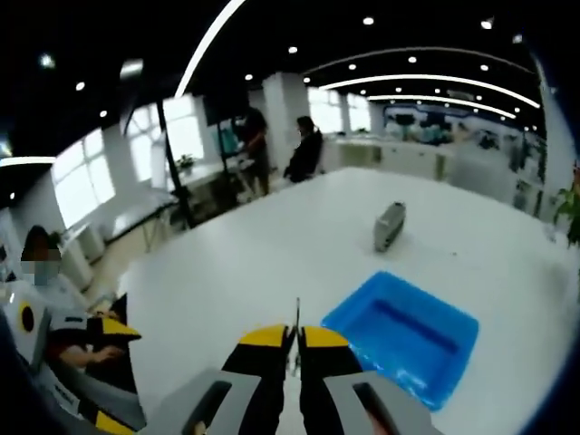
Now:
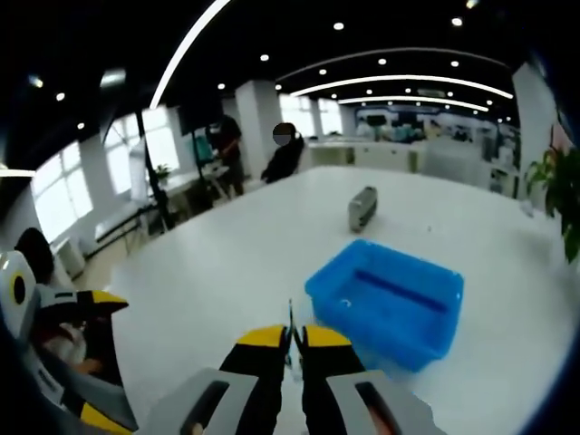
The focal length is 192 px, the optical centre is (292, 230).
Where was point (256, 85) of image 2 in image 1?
[284, 77]
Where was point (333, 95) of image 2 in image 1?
[362, 91]
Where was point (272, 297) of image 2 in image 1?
[288, 320]
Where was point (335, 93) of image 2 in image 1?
[364, 89]
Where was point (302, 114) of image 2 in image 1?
[330, 109]
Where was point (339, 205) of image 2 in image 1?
[364, 216]
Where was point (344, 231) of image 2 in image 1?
[368, 250]
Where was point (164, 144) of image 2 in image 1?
[189, 133]
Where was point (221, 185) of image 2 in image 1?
[245, 177]
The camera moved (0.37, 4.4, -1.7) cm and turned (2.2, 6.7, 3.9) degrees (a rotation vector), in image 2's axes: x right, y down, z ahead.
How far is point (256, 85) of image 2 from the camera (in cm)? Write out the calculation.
In image 1: (284, 77)
Lens distortion: too large to triangulate
Depth ~ 301.5 cm
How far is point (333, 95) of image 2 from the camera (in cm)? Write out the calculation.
In image 1: (362, 91)
Lens distortion: too large to triangulate
Depth ~ 482.2 cm
